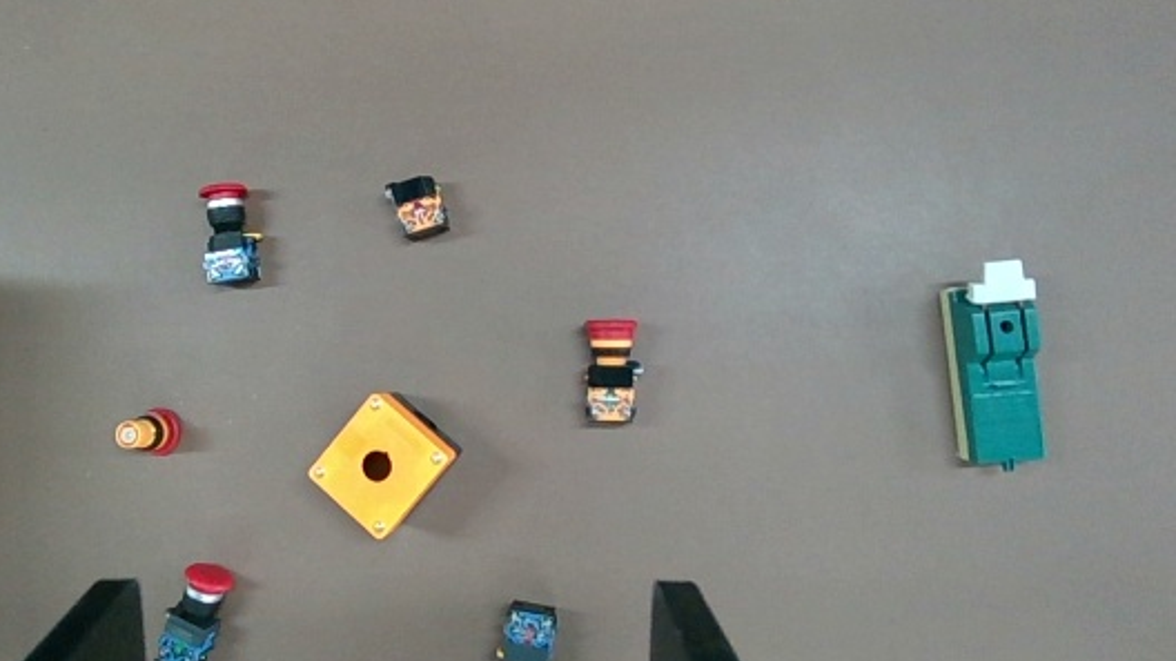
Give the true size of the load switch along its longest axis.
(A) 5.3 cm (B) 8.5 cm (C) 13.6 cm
C
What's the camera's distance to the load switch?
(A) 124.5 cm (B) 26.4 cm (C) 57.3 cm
C
